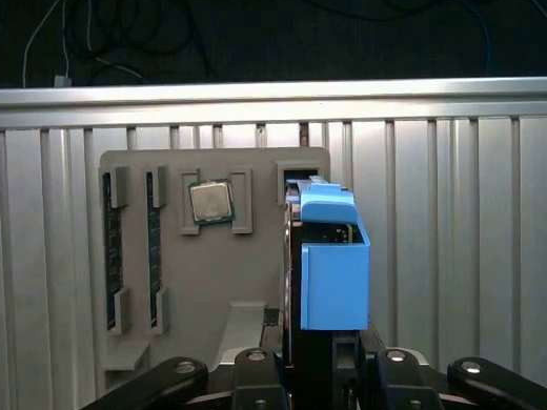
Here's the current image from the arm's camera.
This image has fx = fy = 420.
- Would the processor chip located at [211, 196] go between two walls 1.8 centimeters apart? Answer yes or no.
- No
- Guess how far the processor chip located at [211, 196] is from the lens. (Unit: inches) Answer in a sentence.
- The z-distance from the camera to the processor chip located at [211, 196] is 14.3 inches.
